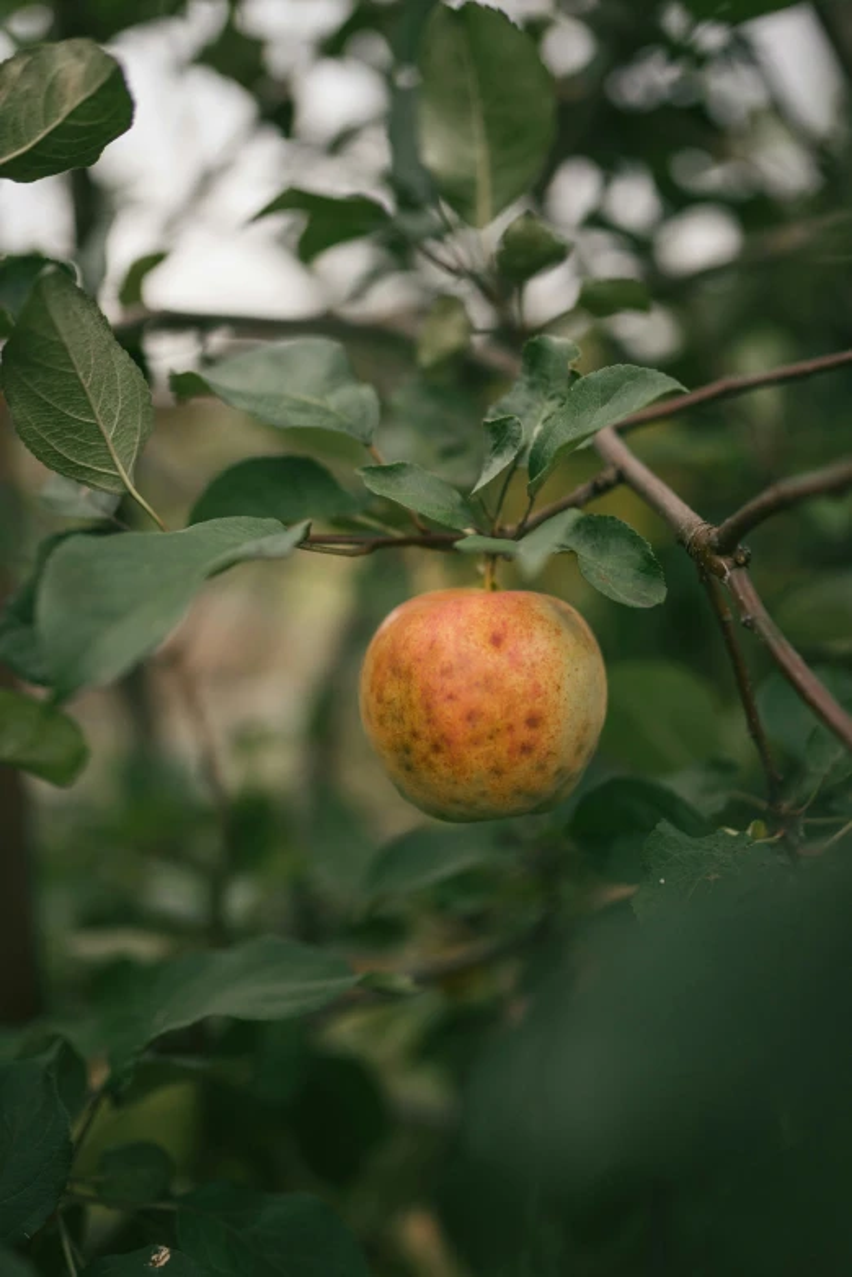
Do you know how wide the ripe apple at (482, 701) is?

7.4 cm

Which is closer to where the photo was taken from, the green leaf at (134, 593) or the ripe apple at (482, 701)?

the green leaf

